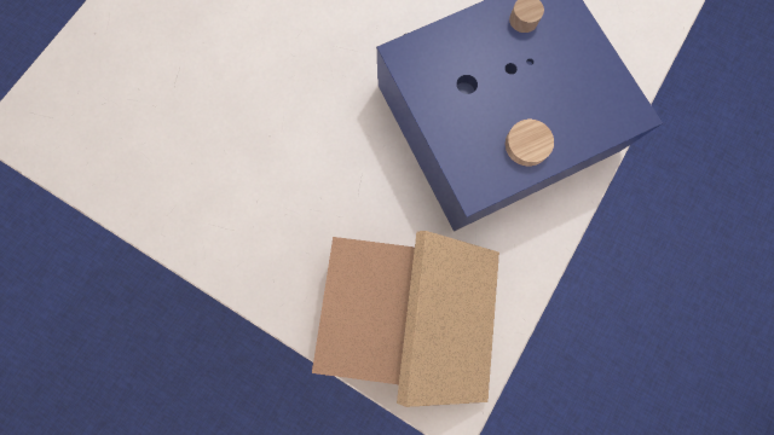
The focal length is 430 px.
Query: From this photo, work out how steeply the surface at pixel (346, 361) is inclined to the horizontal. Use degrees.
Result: 0°
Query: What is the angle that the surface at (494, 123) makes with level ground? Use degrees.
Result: 0°
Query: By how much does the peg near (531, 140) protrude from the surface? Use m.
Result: 0.01m
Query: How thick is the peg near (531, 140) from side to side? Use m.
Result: 0.04m
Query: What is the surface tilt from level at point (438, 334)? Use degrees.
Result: 40°
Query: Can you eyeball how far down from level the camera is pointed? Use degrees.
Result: 78°
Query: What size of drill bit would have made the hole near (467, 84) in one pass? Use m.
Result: 0.02m
